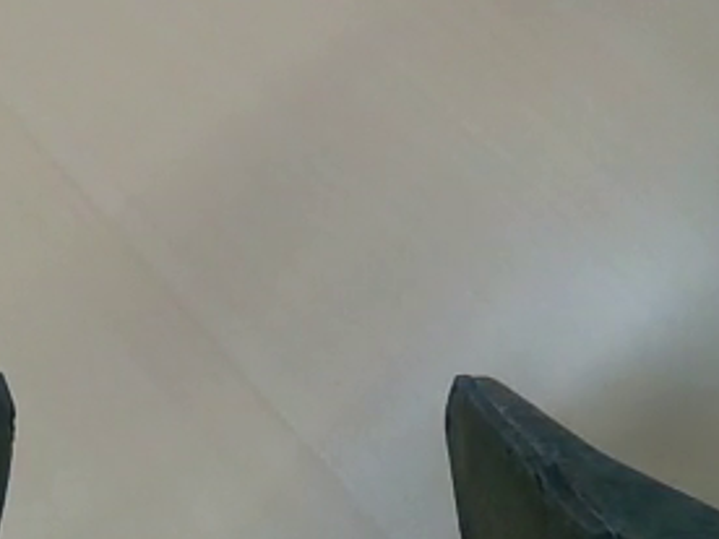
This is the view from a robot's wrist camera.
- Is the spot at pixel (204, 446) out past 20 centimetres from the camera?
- Yes.
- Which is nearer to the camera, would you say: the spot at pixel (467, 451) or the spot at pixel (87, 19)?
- The spot at pixel (467, 451).
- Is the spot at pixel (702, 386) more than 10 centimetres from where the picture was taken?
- Yes.
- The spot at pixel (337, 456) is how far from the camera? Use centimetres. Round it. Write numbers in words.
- Thirty-one centimetres.
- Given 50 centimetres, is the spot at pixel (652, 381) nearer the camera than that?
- Yes.
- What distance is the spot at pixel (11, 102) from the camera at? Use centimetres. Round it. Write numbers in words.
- Thirty-six centimetres.
